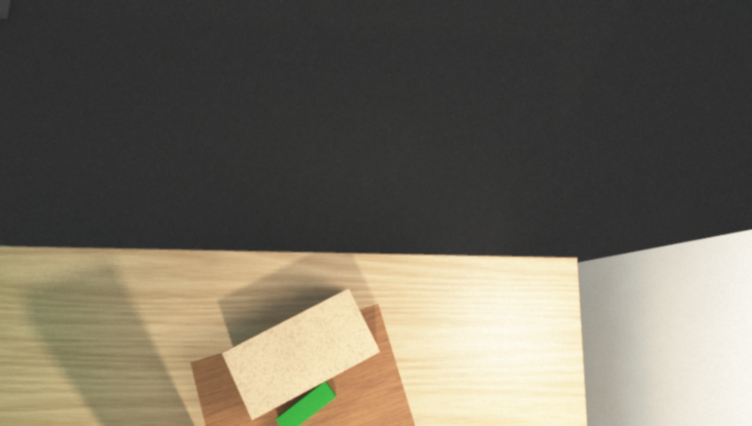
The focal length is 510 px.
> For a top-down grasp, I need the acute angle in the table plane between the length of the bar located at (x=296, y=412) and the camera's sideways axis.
37°
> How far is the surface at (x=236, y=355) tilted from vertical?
90°
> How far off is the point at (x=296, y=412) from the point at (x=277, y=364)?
9.0 cm
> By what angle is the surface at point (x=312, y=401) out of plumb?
90°
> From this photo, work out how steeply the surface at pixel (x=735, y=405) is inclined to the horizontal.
90°
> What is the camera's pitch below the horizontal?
79°
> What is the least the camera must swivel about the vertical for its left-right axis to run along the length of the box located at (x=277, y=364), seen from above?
27°
